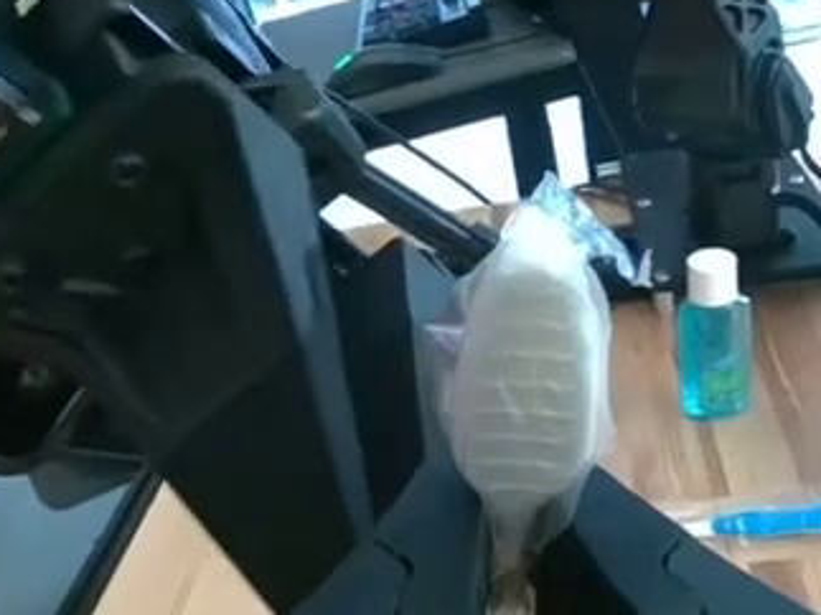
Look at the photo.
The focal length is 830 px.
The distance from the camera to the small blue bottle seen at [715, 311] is 16 in.
